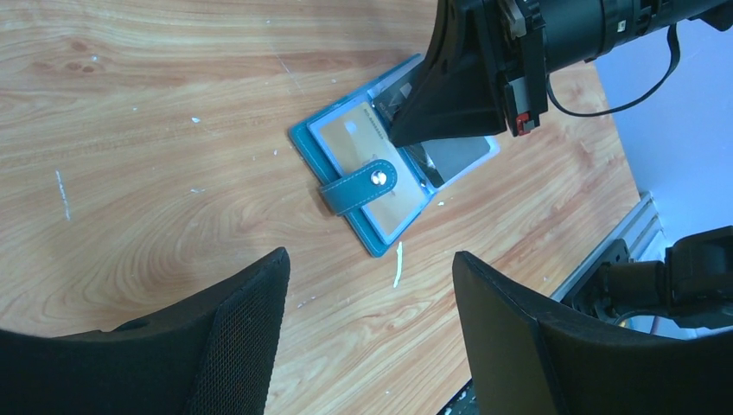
In the image, the sideways direction away from the thin white scrap seen at (398, 274) for the gripper is left.
For the gold card seen at (354, 137) to end up where the thin white scrap seen at (398, 274) is, the camera-frame move is 31 millimetres right, 96 millimetres down and 15 millimetres forward.
